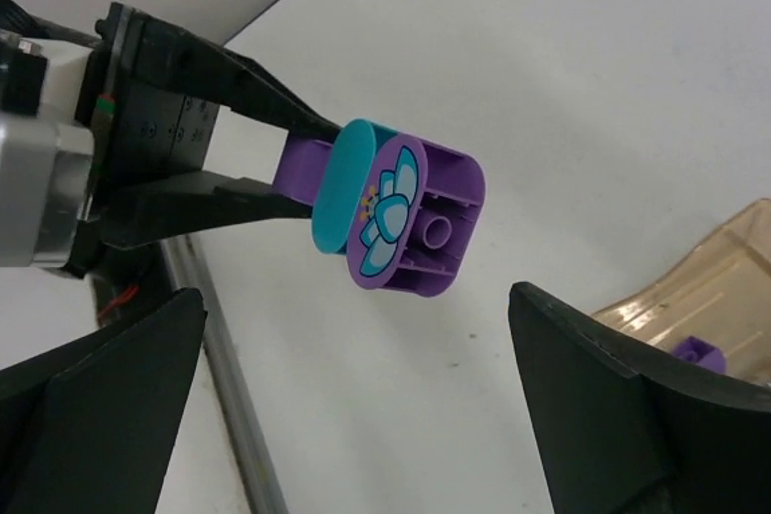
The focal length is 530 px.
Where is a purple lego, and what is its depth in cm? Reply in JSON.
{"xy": [697, 352], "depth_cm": 33.2}
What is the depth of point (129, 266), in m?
0.585
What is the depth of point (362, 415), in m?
0.438
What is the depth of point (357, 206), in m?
0.228
